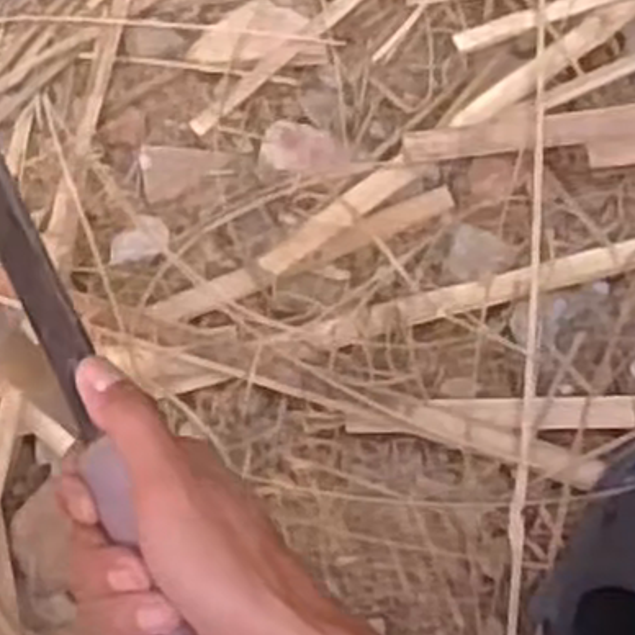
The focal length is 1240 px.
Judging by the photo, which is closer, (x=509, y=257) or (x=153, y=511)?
(x=153, y=511)

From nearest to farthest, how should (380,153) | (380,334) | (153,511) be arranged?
(153,511) → (380,334) → (380,153)

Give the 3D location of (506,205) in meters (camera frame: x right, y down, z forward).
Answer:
(0.153, -0.091, 1.014)

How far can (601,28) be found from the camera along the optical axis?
102.1cm

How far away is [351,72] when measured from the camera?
107.1cm

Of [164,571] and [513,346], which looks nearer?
[164,571]

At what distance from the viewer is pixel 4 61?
1033 millimetres

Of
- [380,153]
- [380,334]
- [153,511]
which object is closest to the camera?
[153,511]

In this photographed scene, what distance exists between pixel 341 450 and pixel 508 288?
184 mm

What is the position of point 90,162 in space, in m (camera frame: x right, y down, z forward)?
(-0.180, -0.123, 0.969)

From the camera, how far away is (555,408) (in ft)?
3.17

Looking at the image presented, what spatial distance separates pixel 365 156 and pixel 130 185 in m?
0.20

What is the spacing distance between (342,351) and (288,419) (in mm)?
72

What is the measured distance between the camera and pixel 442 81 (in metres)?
1.09

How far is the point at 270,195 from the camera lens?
0.99 m

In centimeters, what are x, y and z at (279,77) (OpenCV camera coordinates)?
(-3.2, -20.3, 103.9)

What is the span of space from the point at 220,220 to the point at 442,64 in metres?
0.24

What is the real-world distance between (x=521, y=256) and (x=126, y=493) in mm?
603

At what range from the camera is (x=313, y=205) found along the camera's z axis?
0.98 metres

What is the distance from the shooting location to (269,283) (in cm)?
100.6

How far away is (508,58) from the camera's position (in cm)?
104.7

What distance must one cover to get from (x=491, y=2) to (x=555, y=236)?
215 millimetres
